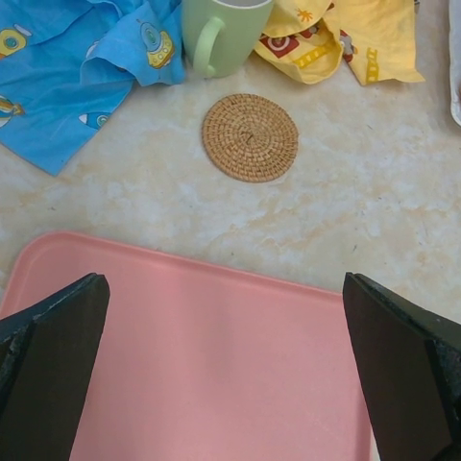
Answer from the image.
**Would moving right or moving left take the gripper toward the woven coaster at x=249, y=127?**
right

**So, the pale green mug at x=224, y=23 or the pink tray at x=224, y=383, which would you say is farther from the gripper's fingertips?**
pale green mug

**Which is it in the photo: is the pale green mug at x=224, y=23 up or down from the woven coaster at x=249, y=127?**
up

